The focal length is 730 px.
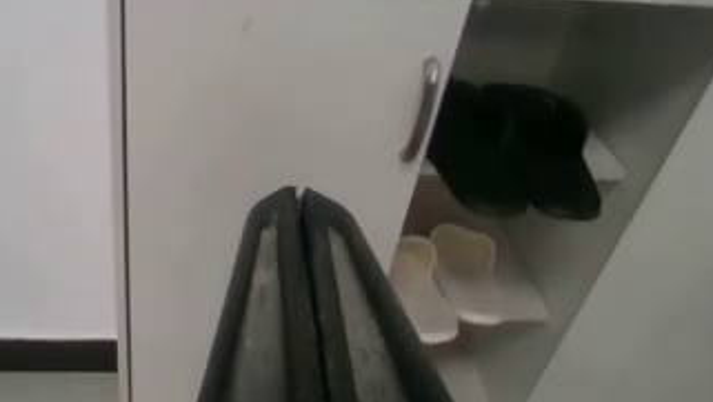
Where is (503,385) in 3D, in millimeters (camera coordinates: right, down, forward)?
(166, 214, 870)

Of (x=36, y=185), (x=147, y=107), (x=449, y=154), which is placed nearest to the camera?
(x=147, y=107)

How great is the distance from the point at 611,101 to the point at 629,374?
24.7cm

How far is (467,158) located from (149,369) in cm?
31.5

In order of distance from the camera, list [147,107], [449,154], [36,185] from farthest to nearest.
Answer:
[36,185]
[449,154]
[147,107]

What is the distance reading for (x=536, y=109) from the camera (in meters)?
0.67

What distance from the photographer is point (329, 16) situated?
44.1cm

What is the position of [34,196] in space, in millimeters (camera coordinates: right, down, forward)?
(-353, -6, 759)

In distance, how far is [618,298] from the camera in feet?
2.21

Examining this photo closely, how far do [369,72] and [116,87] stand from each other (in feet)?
0.52

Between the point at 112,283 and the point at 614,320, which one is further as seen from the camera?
the point at 112,283

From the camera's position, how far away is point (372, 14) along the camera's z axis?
1.471ft

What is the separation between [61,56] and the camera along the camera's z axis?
0.67 m

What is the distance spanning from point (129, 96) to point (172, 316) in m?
0.20

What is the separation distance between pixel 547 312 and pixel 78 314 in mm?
553

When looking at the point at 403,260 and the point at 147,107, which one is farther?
the point at 403,260

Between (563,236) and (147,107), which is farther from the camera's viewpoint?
(563,236)

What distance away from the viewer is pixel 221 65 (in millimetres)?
441

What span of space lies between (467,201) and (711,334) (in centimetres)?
24.3

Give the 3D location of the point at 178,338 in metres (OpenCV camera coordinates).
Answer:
(-0.146, 0.113, 0.582)

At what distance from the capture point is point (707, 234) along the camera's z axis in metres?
0.61

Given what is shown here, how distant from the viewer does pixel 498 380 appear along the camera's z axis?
0.88 meters

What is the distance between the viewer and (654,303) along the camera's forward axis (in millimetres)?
660
